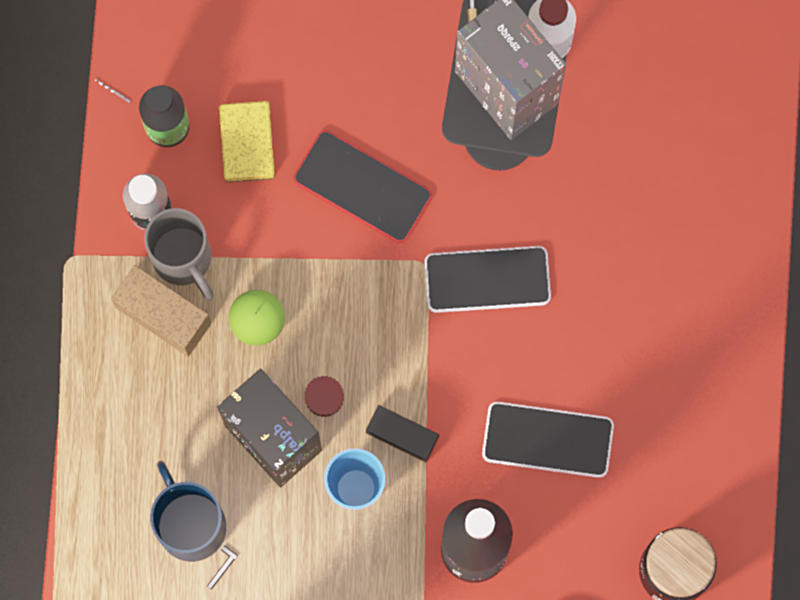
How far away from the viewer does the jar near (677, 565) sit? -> 374 cm
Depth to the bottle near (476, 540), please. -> 359 cm
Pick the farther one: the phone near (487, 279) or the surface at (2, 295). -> the surface at (2, 295)
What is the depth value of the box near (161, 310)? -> 383 cm
